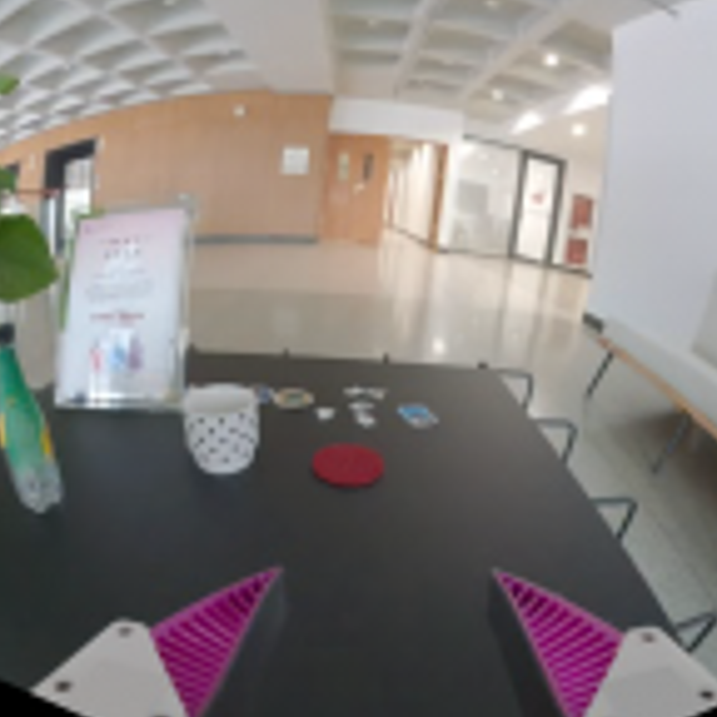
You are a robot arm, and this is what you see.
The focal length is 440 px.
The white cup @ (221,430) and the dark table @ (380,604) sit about 0.8 feet from each other.
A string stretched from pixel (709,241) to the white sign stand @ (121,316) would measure 9.3 feet.
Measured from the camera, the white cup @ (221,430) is 1.5 feet away.
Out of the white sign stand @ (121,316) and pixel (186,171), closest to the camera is the white sign stand @ (121,316).
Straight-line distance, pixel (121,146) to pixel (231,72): 8.6 feet.
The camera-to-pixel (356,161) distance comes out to 23.4 feet.
